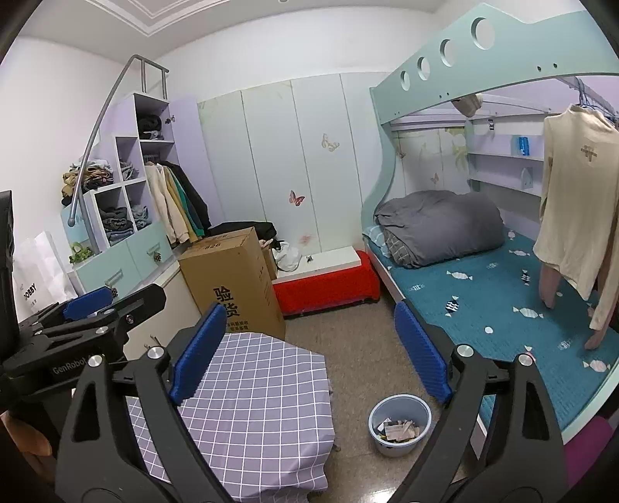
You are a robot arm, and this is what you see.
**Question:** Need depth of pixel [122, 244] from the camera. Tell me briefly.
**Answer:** From where the picture was taken, pixel [122, 244] is about 0.92 metres away.

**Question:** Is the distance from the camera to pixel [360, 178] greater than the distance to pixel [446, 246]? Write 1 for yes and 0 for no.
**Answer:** 1

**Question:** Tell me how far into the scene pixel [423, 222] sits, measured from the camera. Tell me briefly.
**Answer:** The camera sees pixel [423, 222] at a depth of 1.39 metres.

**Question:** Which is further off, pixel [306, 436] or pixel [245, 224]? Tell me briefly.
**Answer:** Of pixel [306, 436] and pixel [245, 224], the one with the larger depth is pixel [245, 224].

